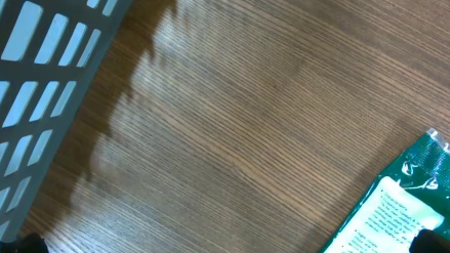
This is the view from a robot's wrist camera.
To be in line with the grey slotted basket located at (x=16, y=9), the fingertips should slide 0.093 meters left.
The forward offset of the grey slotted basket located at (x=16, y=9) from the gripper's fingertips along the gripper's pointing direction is 0.077 meters.
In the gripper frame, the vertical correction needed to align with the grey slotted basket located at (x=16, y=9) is 0.058 meters up.
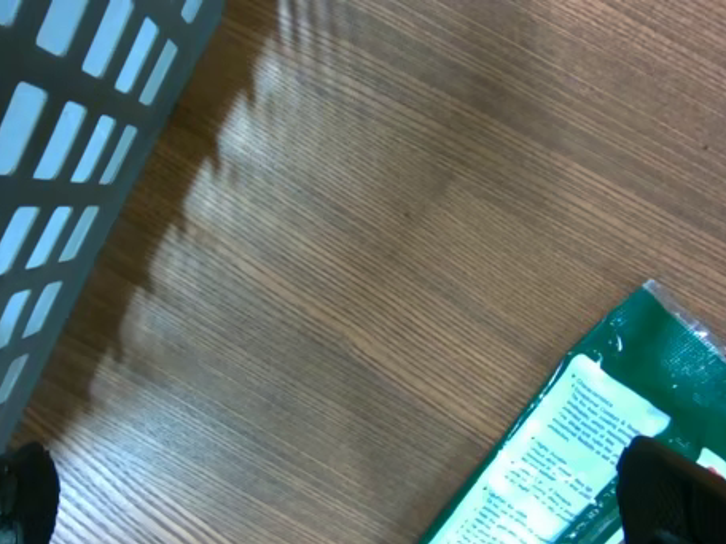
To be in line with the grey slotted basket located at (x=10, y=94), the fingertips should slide 0.093 meters left.
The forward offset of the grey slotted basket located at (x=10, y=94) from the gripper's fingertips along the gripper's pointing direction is 0.078 meters.
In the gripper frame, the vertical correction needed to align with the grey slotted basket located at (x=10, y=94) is 0.058 meters up.
